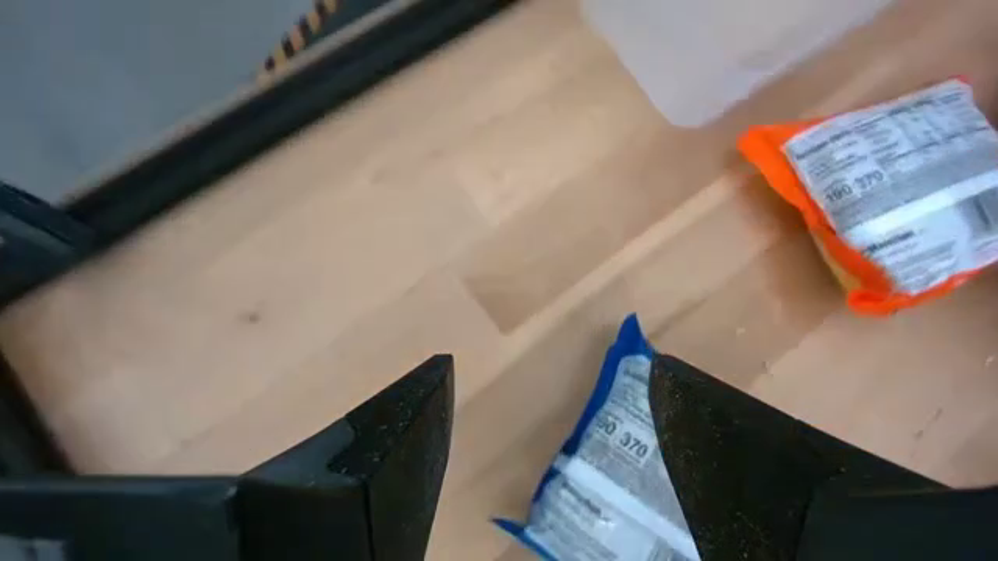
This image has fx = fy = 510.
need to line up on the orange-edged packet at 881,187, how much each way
Right: 17.3 cm / up: 1.7 cm
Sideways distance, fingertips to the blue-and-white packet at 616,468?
Right: 4.1 cm
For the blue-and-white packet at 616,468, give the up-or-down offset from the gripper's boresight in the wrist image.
Down: 10.1 cm
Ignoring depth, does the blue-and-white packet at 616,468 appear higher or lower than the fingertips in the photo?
Lower
